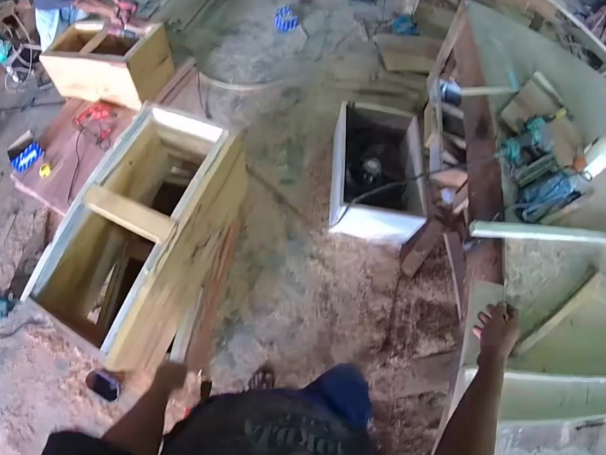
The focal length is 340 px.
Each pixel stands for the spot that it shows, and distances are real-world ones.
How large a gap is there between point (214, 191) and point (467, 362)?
758 millimetres

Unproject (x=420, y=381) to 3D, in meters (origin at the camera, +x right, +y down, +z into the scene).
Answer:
(0.527, 0.668, 1.310)

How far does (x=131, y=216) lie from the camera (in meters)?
0.782

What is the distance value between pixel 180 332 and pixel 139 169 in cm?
55.2

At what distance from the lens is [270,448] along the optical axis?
31.2 cm

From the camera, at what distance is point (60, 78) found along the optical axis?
1.437m

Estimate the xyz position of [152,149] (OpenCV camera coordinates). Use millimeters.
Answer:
(-504, -263, 1036)

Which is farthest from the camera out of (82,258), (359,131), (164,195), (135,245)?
(359,131)

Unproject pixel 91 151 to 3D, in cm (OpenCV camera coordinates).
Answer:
(-109.5, -40.0, 147.9)

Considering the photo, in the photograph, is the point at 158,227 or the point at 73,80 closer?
the point at 158,227

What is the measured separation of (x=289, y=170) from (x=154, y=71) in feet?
2.831

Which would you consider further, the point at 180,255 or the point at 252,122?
the point at 252,122

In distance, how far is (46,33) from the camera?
1.269m

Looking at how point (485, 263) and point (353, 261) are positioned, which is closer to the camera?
point (485, 263)

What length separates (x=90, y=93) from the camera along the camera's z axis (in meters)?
1.506

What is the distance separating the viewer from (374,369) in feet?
4.326

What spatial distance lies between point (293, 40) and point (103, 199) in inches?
70.52

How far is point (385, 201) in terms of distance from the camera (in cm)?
181.4

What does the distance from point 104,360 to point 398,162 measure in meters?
1.727

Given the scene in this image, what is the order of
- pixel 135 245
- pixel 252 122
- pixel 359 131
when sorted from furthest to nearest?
1. pixel 252 122
2. pixel 359 131
3. pixel 135 245

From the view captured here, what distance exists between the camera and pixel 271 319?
138.3cm

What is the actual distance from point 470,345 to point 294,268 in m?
0.930

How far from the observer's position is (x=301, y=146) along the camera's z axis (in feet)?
5.701
